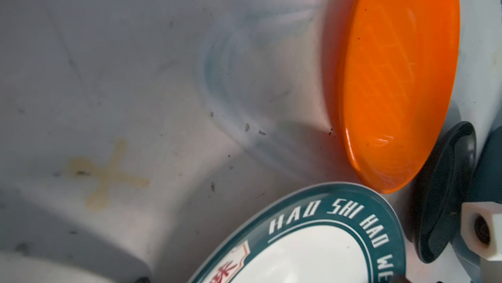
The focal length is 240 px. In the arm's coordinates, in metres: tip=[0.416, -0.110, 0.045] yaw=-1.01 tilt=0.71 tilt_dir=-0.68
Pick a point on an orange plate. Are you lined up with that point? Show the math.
Orange plate: at (398, 69)
Spot straight below the gripper: (250, 260)
Offset right in the picture ≈ 0.137 m
Offset up in the picture ≈ 0.078 m
Picture right, in the arm's axes = (cos(yaw), sin(yaw)) = (cos(-1.01), sin(-1.01)) = (0.532, -0.847)
Picture up, in the arm's axes = (-sin(yaw), cos(yaw)) = (0.847, 0.532)
Move = offset right × picture right + offset up × picture up = 0.137 × (0.532, -0.847) + 0.078 × (0.847, 0.532) = (0.139, -0.075) m
Target = tip + move = (0.416, -0.110) + (0.139, -0.075) = (0.555, -0.185) m
Length of the move = √(0.139² + (-0.075)²) = 0.158 m
Lined up (within 0.02 m)? 0.158 ≥ 0.02, so no
